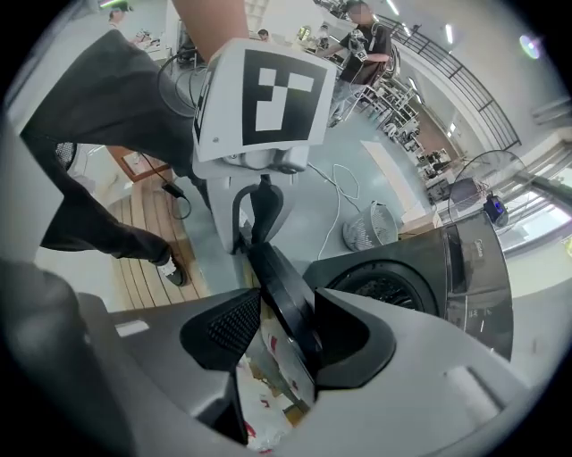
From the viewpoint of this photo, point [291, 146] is 9.1 cm away.
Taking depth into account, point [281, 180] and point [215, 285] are 69.8 cm apart.
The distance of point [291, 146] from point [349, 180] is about 140.1 cm.
